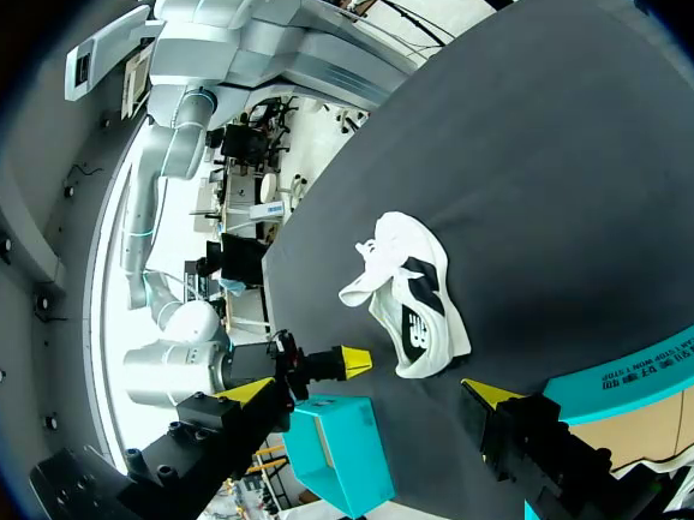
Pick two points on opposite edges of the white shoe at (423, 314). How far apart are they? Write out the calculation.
Actual size ≈ 24.4 cm
Edge pixels: (367, 241), (456, 357)
Apparent size = √((456 - 367)² + (357 - 241)²) = 146 px
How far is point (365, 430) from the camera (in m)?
0.528
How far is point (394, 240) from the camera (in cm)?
41.0
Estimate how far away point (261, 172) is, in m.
3.324
